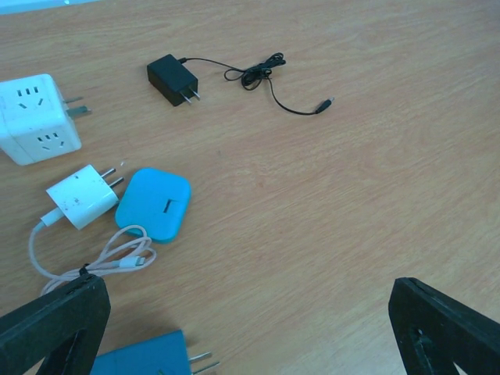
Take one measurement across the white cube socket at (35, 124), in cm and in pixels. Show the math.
Actual size ≈ 7.2 cm
Edge pixels: (23, 78), (44, 159)
Apparent size = √((44 - 23)² + (159 - 78)²) = 84 px
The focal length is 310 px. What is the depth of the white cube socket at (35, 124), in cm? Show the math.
Distance = focal length × actual size / apparent size = 310 × 7.2 / 84 = 26.6 cm
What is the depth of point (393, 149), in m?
0.380
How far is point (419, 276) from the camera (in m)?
0.312
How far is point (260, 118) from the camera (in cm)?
36.4
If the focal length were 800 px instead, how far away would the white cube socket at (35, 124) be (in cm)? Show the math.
Distance = focal length × actual size / apparent size = 800 × 7.2 / 84 = 68.6 cm
